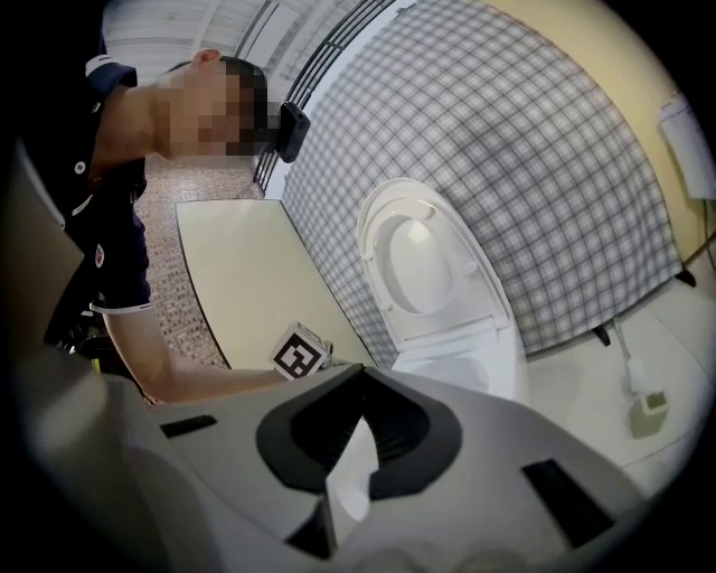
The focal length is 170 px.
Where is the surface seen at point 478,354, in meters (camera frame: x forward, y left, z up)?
(0.339, -0.286, -0.162)

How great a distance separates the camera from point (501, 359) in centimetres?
27.4

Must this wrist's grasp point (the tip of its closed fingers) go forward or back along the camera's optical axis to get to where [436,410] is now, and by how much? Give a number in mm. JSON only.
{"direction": "back", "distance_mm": 53}

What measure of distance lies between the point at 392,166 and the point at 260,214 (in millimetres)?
1078

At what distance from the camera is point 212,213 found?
0.91 metres

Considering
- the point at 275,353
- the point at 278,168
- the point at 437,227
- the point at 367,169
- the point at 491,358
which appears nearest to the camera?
the point at 275,353

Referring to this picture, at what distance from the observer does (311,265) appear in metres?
1.32

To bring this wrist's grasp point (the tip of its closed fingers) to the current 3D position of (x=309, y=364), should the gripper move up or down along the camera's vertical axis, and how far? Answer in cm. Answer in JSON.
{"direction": "down", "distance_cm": 5.4}

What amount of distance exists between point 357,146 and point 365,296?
2.750 feet

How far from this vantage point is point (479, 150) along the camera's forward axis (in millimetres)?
422

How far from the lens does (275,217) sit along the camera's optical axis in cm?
126.3

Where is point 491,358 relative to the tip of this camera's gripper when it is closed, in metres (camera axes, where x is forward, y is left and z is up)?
(0.190, -0.297, -0.105)

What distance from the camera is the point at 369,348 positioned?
1.29 metres

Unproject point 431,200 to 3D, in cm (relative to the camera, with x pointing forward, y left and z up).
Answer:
(40.9, -19.7, 23.1)

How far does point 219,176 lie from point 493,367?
456.1 cm

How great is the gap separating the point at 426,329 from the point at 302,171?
1.22 meters

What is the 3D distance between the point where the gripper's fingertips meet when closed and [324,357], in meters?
0.13

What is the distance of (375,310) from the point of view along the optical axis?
1060 millimetres

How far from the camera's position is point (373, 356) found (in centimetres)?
130.5

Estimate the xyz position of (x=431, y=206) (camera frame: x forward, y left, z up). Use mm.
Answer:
(398, -190, 208)

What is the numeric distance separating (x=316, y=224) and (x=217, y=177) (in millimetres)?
3406

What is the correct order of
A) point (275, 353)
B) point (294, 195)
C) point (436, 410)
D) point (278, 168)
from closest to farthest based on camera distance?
point (436, 410) < point (275, 353) < point (294, 195) < point (278, 168)

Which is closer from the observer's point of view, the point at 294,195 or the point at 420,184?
the point at 420,184

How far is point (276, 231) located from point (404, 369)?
1286 mm

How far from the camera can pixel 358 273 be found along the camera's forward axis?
1.03 metres

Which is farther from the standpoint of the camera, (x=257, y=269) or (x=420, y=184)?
(x=257, y=269)

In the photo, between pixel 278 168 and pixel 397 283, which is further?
pixel 278 168
